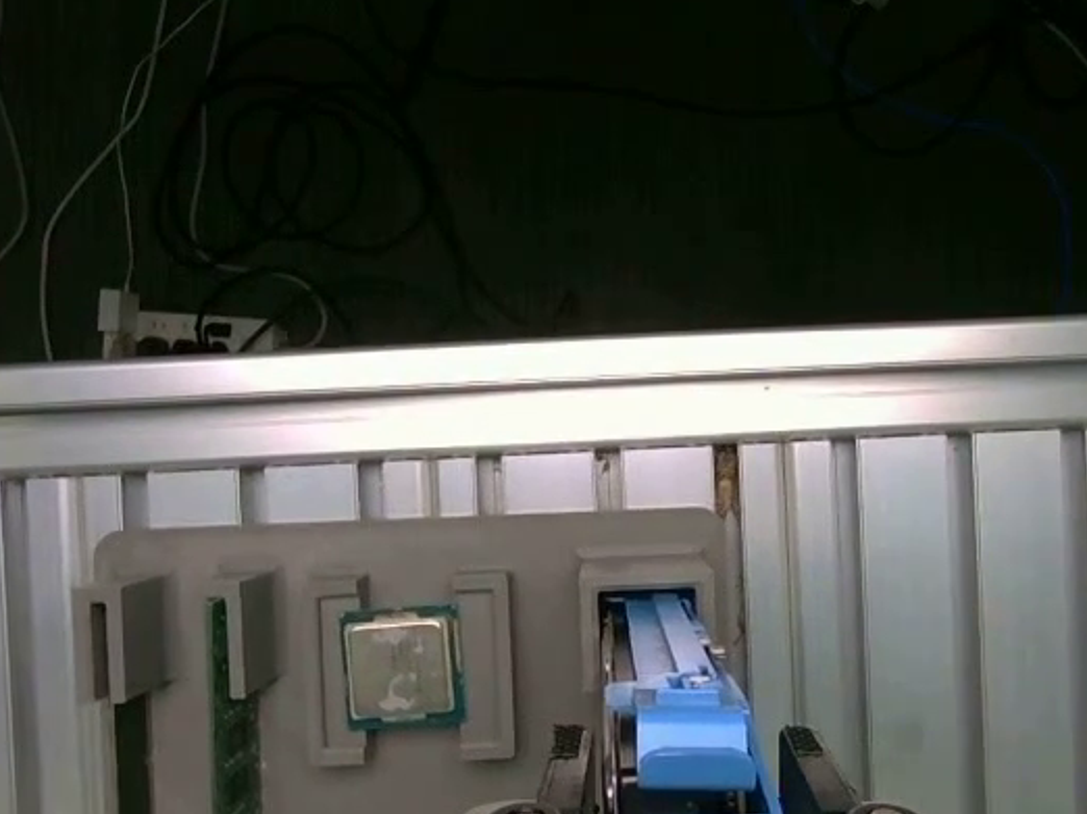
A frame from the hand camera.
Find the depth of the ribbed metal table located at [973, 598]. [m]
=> 0.282 metres
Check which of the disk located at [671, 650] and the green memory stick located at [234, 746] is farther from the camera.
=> the green memory stick
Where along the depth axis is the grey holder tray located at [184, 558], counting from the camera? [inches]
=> 10.5 inches
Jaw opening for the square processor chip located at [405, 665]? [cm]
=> 3.6 centimetres
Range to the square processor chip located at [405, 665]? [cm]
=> 25.7 centimetres
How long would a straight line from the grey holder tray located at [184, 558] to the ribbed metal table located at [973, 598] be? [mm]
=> 264 millimetres
